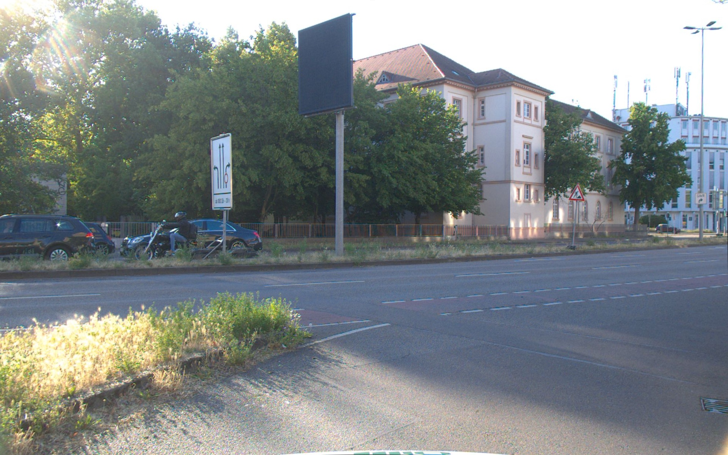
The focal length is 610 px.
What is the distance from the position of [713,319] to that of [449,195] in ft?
109

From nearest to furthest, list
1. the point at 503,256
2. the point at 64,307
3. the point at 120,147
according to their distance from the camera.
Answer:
the point at 64,307 → the point at 503,256 → the point at 120,147

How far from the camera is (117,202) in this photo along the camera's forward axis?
39.1m

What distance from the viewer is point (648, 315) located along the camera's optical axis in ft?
34.6

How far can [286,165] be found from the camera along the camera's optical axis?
35.0m

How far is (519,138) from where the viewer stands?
53.1 m

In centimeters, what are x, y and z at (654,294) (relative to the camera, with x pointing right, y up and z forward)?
(619, -147, 1331)

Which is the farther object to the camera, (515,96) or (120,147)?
(515,96)

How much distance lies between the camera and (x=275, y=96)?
35891 millimetres

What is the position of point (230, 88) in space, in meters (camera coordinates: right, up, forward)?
(-7.99, 7.38, 35.06)

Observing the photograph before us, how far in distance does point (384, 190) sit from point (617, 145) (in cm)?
5140

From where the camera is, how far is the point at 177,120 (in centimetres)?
3748

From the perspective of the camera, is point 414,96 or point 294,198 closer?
point 294,198

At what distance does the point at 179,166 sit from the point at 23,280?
21.3m

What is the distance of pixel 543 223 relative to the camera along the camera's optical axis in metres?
55.9

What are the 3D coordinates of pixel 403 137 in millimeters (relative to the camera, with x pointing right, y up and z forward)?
(2119, 5148, 38384)

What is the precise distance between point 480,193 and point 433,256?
2778 centimetres

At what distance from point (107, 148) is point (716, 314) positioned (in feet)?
143

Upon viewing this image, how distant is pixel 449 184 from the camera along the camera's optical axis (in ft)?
143

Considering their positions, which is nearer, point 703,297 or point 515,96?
point 703,297

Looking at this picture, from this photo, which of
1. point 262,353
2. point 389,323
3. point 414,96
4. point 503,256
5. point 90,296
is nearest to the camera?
point 262,353

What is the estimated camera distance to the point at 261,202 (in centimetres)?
4195

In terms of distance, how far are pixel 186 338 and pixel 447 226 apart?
45950 mm
